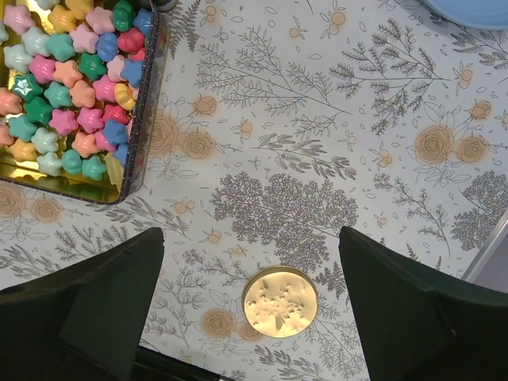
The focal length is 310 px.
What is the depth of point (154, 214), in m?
0.324
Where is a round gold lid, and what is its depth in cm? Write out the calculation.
Location: (279, 299)
Opposite edges: (243, 301), (317, 301)
Span in pixels = 317 - 243 = 74 px
Physical span ≈ 8.2 cm
Depth = focal length * physical span / span in pixels = 310 * 8.2 / 74 = 34.4 cm
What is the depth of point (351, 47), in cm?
29.1
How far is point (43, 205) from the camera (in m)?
0.317
